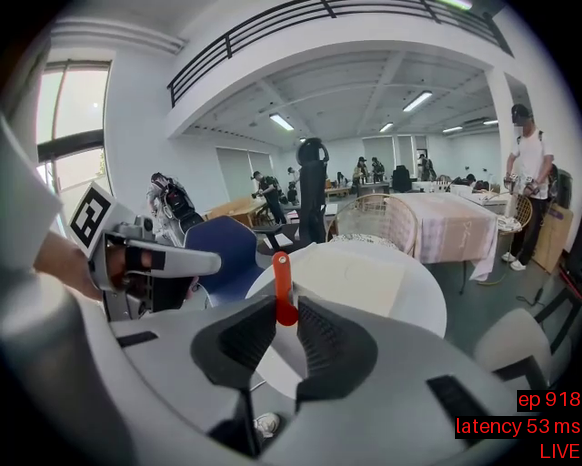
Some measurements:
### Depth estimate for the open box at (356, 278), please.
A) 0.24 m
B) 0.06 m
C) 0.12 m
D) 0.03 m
A

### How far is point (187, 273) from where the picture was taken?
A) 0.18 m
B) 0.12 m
B

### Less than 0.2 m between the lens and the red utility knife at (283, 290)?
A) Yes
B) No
A

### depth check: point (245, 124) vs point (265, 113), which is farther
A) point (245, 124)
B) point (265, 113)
A

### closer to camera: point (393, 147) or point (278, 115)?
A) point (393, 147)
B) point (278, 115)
B

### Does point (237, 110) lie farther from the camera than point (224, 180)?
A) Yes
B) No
B

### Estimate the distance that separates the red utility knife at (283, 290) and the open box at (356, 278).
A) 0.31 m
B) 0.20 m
B

